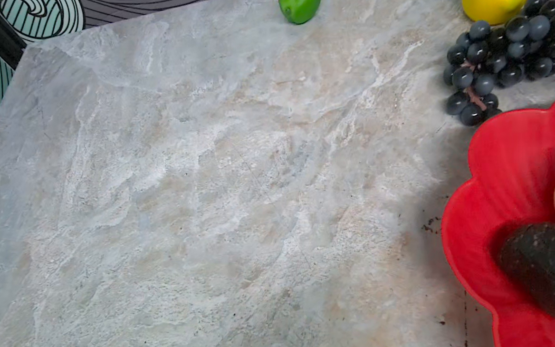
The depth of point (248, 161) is 33.4 cm.
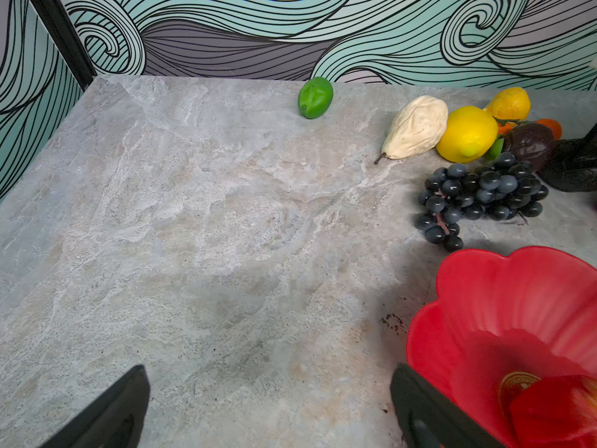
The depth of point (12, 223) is 27.0 cm.
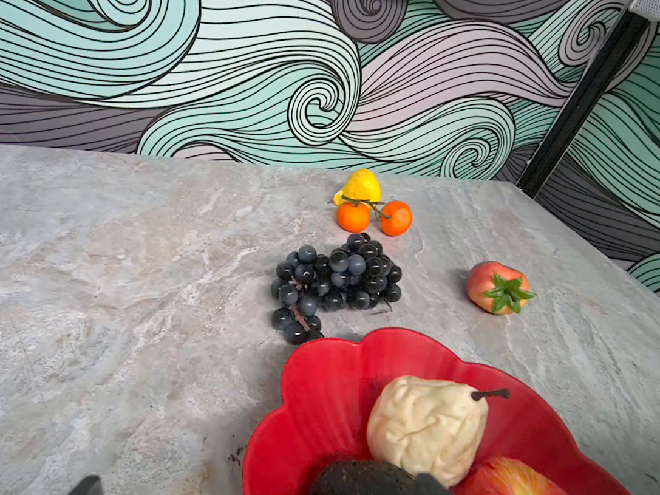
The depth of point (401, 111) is 71.7 cm.
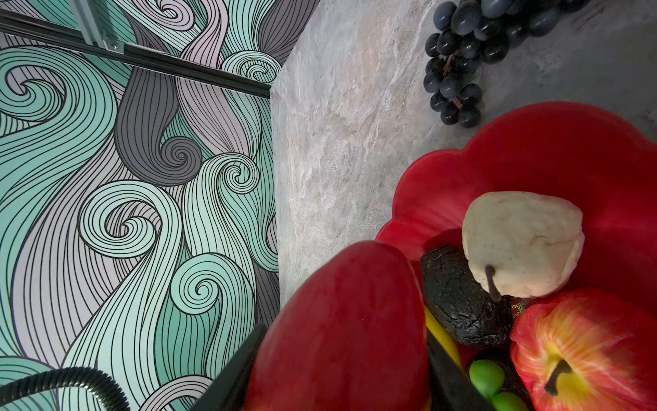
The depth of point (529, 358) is 12.9 cm.
